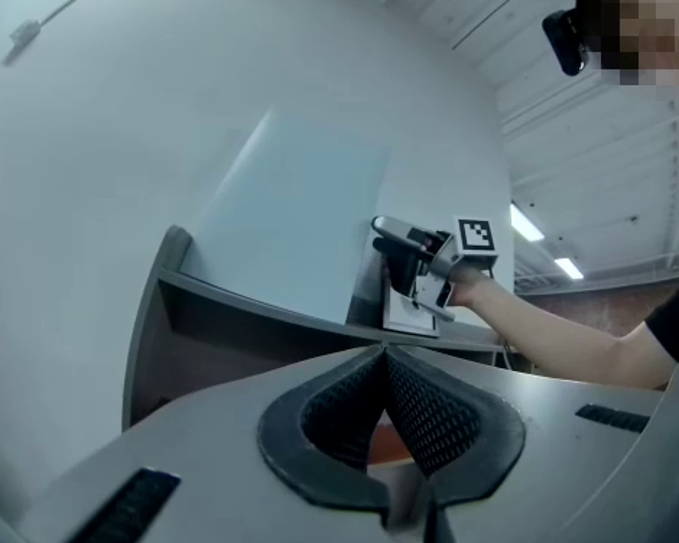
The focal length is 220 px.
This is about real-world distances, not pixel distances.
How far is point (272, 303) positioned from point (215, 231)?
128 mm

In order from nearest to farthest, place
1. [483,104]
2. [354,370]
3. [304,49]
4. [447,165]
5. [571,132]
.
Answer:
[354,370] → [304,49] → [447,165] → [483,104] → [571,132]

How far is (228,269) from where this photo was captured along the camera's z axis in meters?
0.290

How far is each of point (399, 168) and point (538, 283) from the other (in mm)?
5812

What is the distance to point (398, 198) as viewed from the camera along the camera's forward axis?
52.4cm

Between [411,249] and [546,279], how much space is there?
5745 millimetres

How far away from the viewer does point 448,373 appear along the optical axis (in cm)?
8.1

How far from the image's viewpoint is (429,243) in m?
0.294

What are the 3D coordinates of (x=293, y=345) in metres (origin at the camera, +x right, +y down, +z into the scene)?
(-0.085, 0.137, 0.402)

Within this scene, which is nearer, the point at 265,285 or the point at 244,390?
the point at 244,390

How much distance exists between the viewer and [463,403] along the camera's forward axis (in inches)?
2.38

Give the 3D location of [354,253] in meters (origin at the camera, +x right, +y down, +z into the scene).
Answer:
(0.022, -0.027, 0.325)

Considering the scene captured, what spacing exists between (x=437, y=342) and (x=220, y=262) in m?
0.369

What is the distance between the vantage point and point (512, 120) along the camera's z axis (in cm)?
110.7

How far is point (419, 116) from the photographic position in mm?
593

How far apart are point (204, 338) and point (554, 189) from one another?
292.7 centimetres

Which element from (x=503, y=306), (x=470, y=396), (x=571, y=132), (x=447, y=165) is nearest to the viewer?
(x=470, y=396)

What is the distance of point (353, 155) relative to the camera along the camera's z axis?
1.131 feet

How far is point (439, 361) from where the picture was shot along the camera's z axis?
93 mm

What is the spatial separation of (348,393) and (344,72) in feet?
2.482

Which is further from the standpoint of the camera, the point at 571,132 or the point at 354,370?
the point at 571,132

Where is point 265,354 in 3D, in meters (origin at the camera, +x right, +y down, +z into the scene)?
(-0.133, 0.147, 0.382)

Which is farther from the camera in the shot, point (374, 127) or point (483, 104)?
point (483, 104)
